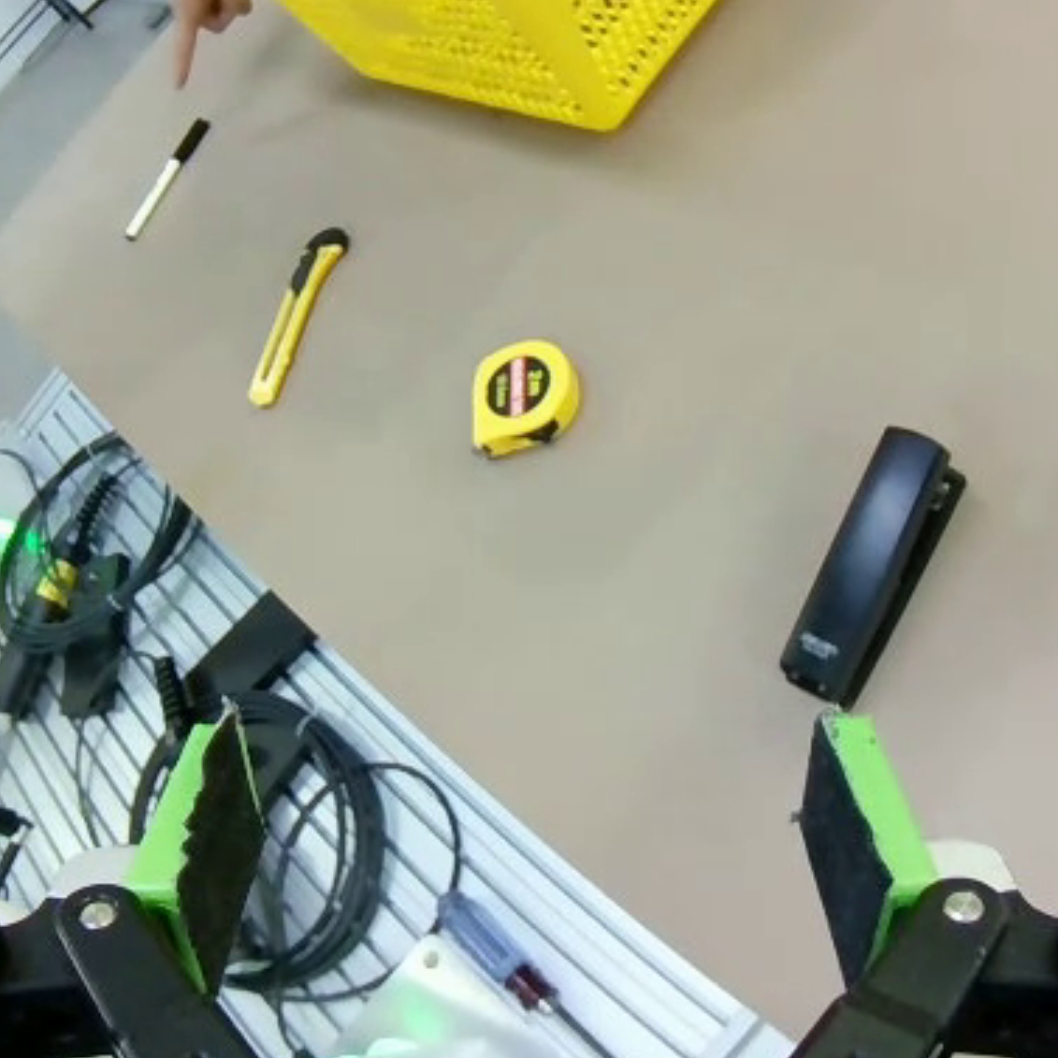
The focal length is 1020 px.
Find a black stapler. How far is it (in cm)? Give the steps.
Location: (871, 559)
Endpoints: (813, 693), (933, 440)
Size in the image = sqrt((933 - 813)^2 + (693 - 440)^2) = 280 px
Physical size ≈ 11.5 cm
Distance from the camera = focal length * physical size / size in the image = 1020 * 11.5 / 280 = 41.9 cm
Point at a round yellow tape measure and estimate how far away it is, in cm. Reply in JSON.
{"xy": [523, 394], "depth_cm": 54.6}
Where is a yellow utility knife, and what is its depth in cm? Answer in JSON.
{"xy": [293, 321], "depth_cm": 68.8}
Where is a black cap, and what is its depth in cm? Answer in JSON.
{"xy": [195, 138], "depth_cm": 89.9}
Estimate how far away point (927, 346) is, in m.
0.470
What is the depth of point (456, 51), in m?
0.638
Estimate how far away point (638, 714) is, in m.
0.452
